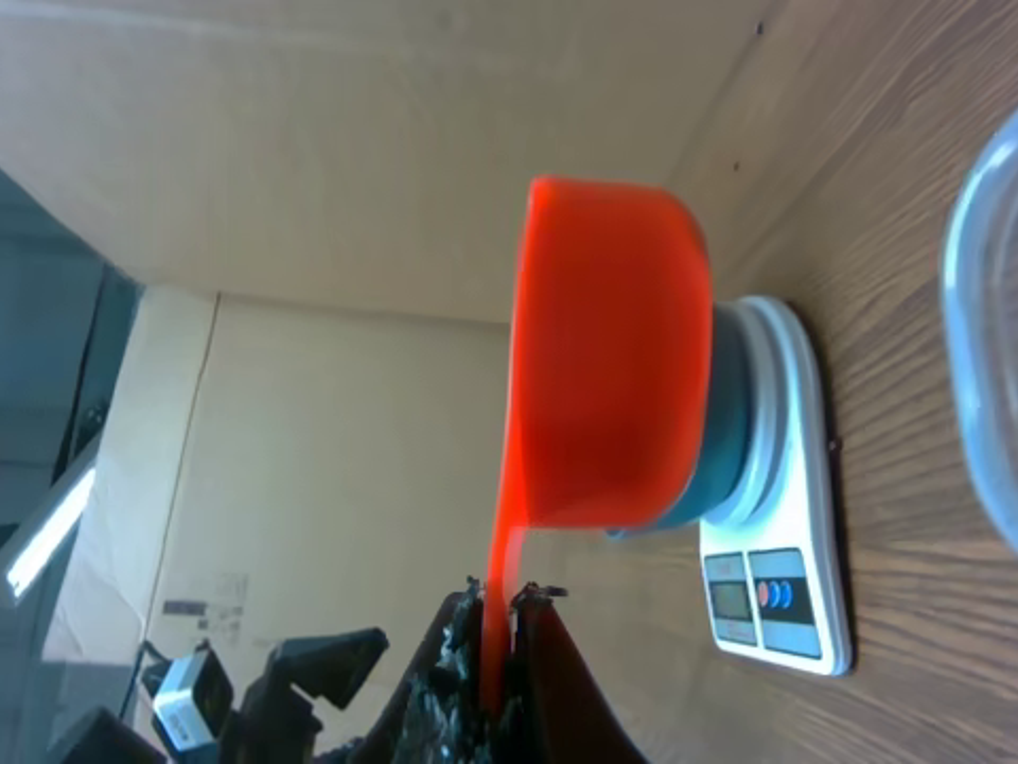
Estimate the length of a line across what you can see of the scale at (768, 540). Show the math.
Actual size ≈ 20.9 cm
Edges: (741, 300), (783, 665)
Apparent size = sqrt((783 - 741)^2 + (665 - 300)^2) = 367 px
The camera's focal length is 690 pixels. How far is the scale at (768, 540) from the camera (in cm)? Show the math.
Depth = focal length * actual size / apparent size = 690 * 20.9 / 367 = 39.3 cm
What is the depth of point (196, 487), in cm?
110.2
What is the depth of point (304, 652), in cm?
48.5
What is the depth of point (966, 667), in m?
0.27
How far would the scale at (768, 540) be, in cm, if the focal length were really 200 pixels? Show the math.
Depth = focal length * actual size / apparent size = 200 * 20.9 / 367 = 11.4 cm
